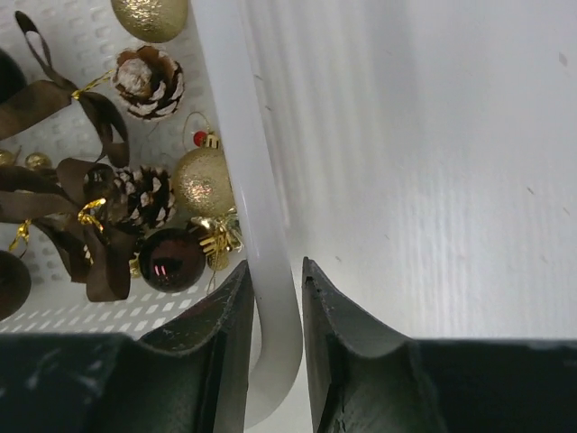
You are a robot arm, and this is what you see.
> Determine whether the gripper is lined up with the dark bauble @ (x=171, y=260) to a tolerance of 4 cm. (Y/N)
N
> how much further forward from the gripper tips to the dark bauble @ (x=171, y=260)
16 mm
